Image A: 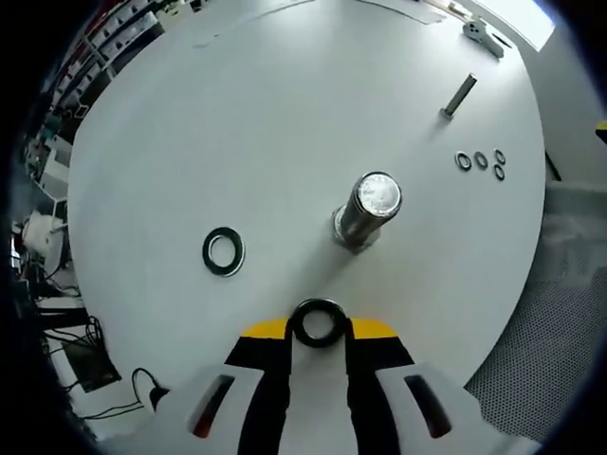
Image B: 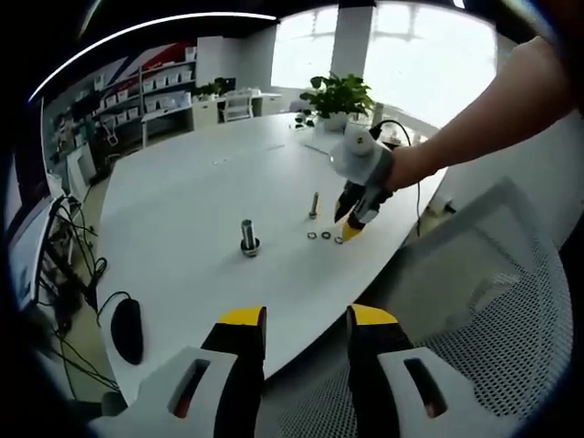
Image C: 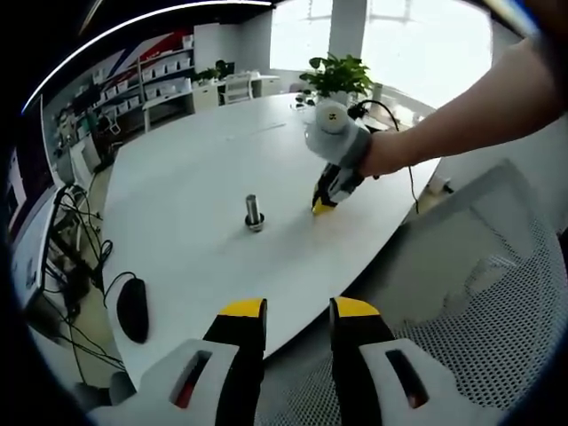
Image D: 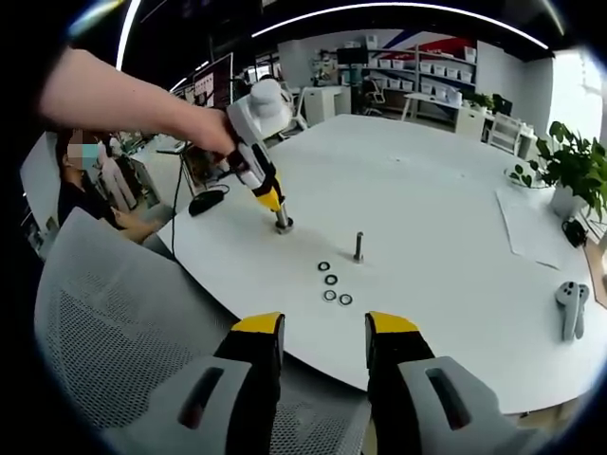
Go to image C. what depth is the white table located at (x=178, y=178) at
Approximately 43.6 centimetres.
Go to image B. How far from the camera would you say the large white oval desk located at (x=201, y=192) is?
46.2 centimetres or so.
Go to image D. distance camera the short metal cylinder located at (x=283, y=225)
Around 38.0 centimetres.
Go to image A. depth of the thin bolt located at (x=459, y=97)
Roughly 11.9 centimetres.
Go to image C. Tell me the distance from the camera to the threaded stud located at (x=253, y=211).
I'd estimate 30.5 centimetres.
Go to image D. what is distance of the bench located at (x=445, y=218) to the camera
Around 36.7 centimetres.
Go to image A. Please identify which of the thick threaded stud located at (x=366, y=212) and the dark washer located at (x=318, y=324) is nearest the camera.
The thick threaded stud is closer.
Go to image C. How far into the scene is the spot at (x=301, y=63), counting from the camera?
I'd estimate 274.1 centimetres.
